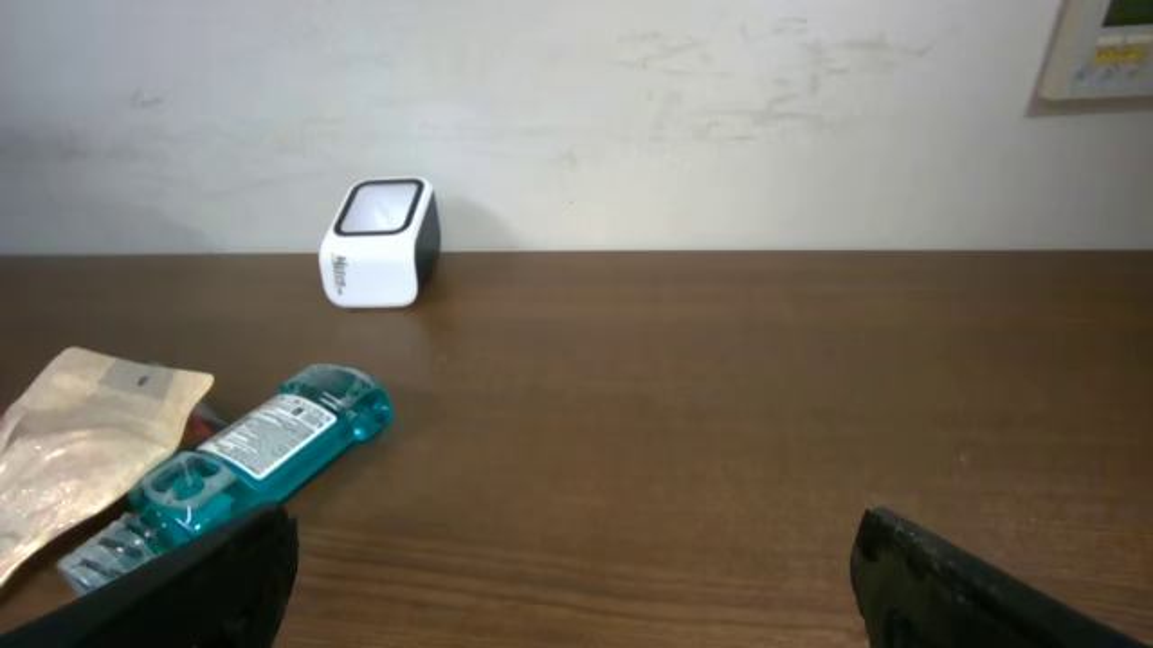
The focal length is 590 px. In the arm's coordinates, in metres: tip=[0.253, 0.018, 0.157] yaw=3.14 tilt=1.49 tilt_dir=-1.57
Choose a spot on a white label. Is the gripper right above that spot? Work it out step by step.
White label: at (271, 434)
Where the gripper would land: below the image
Offset right in the image ≈ -0.181 m
Offset up in the image ≈ 0.193 m
Image right, in the arm's axes = (cos(yaw), sin(yaw)) = (cos(3.14), sin(3.14)) = (-1.000, 0.002)
Image up, in the arm's axes = (-sin(yaw), cos(yaw)) = (-0.002, -1.000)
Move = offset right × image right + offset up × image up = -0.181 × (-1.000, 0.002) + 0.193 × (-0.002, -1.000) = (0.181, -0.193) m
New position = tip + move = (0.253, 0.018) + (0.181, -0.193) = (0.434, -0.175) m
Length of the move = √(0.181² + (-0.193)²) = 0.265 m
Lined up (within 0.02 m)? 0.265 ≥ 0.02, so no
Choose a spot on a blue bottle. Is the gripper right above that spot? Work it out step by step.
Blue bottle: at (249, 467)
Where the gripper would land: below the image
Offset right in the image ≈ -0.182 m
Offset up in the image ≈ 0.168 m
Image right, in the arm's axes = (cos(yaw), sin(yaw)) = (cos(3.14), sin(3.14)) = (-1.000, 0.002)
Image up, in the arm's axes = (-sin(yaw), cos(yaw)) = (-0.002, -1.000)
Move = offset right × image right + offset up × image up = -0.182 × (-1.000, 0.002) + 0.168 × (-0.002, -1.000) = (0.182, -0.168) m
New position = tip + move = (0.253, 0.018) + (0.182, -0.168) = (0.435, -0.150) m
Length of the move = √(0.182² + (-0.168)²) = 0.248 m
Lined up (within 0.02 m)? 0.248 ≥ 0.02, so no
